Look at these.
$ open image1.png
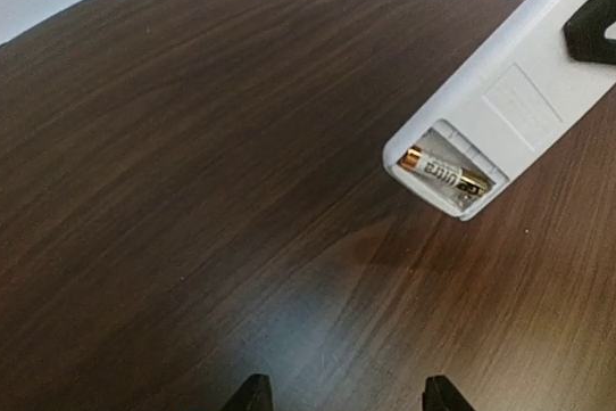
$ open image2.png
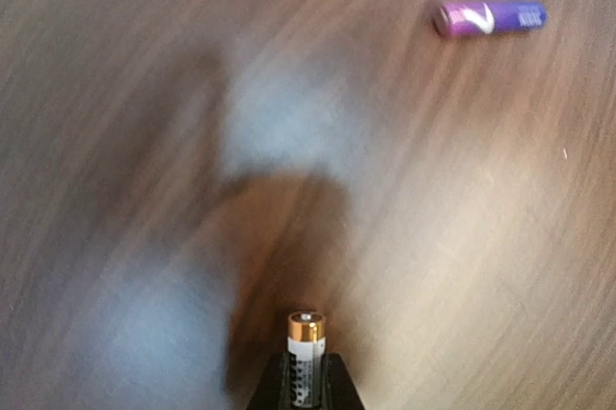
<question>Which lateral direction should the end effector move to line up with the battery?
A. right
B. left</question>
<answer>A.</answer>
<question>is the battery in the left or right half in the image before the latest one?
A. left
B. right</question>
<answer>B.</answer>
